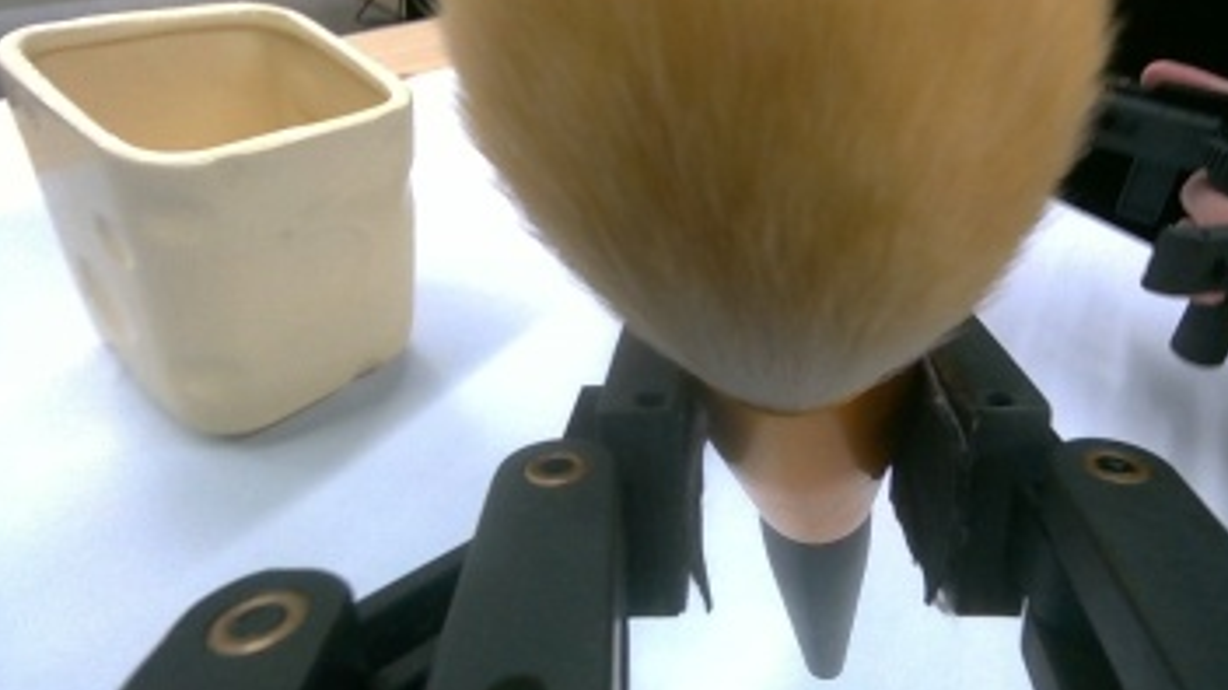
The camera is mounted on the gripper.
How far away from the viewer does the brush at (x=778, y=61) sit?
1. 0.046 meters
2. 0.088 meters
1. 0.046 meters
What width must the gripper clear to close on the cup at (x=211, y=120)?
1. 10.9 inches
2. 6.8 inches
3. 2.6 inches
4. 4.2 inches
4. 4.2 inches
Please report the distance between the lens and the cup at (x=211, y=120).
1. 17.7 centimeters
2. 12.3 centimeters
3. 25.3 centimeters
3. 25.3 centimeters
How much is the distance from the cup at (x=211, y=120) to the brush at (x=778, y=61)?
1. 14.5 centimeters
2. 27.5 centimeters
2. 27.5 centimeters
